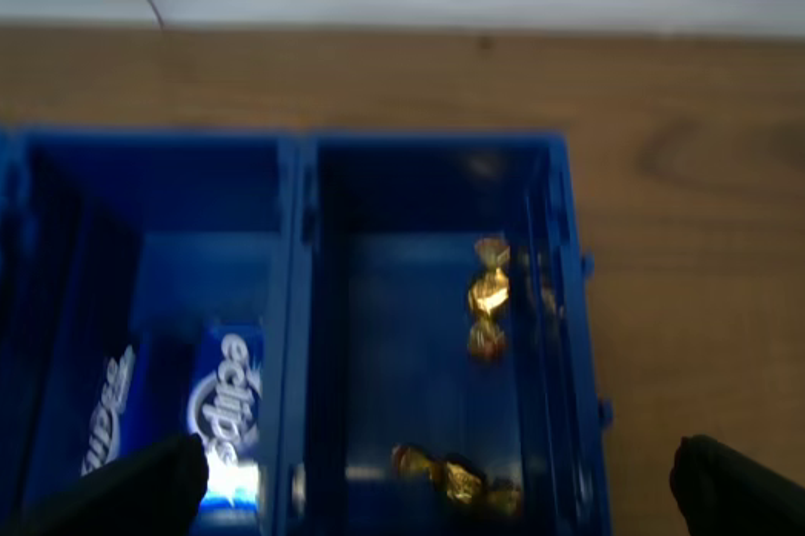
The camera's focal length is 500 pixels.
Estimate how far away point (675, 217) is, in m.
0.29
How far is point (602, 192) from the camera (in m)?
0.29
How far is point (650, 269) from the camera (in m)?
0.27
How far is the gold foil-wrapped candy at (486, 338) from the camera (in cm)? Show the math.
True size ≈ 1.9 cm
Endpoints: (486, 320), (486, 360)
Size in pixels = 360 - 320 = 40 px
Distance = focal length × true size / size in pixels = 500 × 1.9 / 40 = 23.8 cm
